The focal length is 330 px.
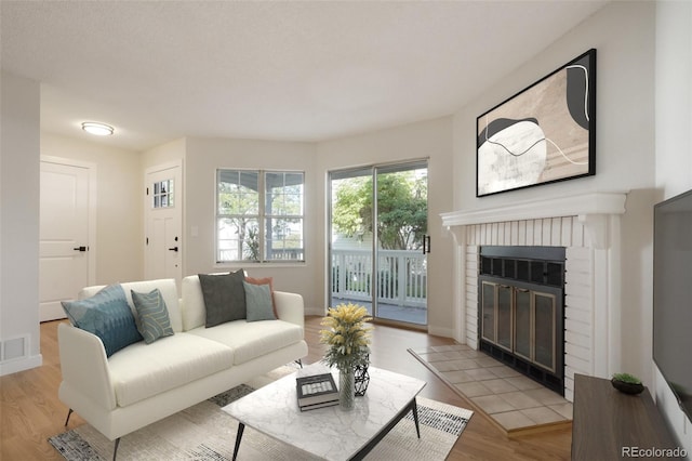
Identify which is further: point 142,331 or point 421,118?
point 421,118

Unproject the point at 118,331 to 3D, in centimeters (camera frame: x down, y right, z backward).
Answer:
(62, -140, -205)

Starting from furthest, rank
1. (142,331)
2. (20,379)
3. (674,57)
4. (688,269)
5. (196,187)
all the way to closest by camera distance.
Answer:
(196,187)
(20,379)
(142,331)
(674,57)
(688,269)

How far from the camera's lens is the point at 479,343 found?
3301mm

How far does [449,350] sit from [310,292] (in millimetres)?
2215

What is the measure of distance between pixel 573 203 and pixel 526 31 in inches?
48.3

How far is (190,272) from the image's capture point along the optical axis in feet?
15.0

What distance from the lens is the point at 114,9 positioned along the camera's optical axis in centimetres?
204

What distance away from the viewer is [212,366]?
6.97ft

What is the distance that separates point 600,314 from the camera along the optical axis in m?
2.06

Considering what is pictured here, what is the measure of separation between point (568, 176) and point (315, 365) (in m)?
2.13

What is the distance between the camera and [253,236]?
15.9ft

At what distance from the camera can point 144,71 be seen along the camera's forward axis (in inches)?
110

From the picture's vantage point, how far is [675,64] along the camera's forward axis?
152 cm

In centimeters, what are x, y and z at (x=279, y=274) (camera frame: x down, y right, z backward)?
(63, -96, -480)

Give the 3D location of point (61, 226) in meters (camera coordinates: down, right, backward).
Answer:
(-0.05, -3.87, -4.54)

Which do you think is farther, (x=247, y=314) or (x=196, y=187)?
(x=196, y=187)

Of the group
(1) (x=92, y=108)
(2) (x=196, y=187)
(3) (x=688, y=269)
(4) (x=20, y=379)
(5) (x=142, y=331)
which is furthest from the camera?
(2) (x=196, y=187)

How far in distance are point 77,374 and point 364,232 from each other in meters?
3.37

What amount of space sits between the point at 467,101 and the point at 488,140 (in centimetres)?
56

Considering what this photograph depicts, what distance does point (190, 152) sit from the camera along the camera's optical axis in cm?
463

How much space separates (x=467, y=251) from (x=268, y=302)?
2.08 meters

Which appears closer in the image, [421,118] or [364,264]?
[421,118]
